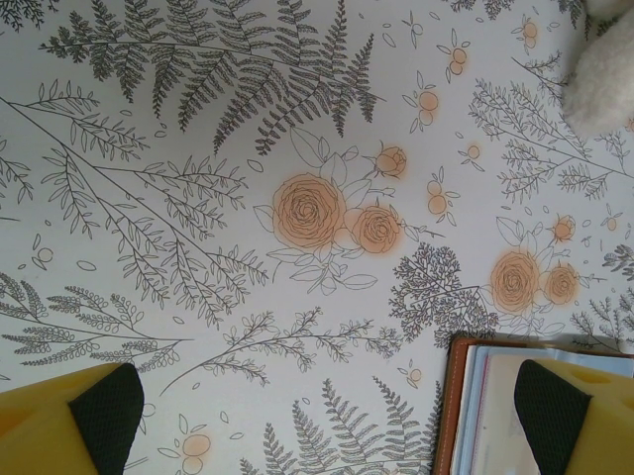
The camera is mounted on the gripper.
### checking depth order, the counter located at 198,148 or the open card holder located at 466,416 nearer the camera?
counter

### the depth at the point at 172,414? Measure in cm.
18.5

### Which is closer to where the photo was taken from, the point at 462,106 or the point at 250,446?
point at 250,446

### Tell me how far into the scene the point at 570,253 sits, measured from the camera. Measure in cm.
26.7

